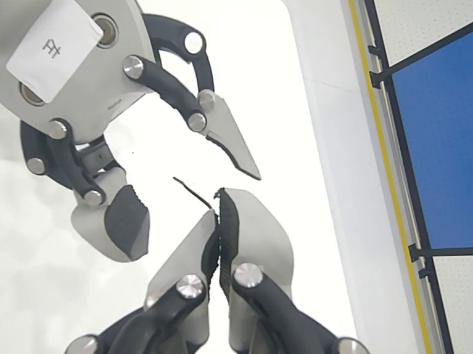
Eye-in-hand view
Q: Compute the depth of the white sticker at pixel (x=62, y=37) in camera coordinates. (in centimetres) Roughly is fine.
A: That's 11 centimetres.
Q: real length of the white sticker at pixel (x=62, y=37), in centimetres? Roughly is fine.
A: 4 centimetres or so.
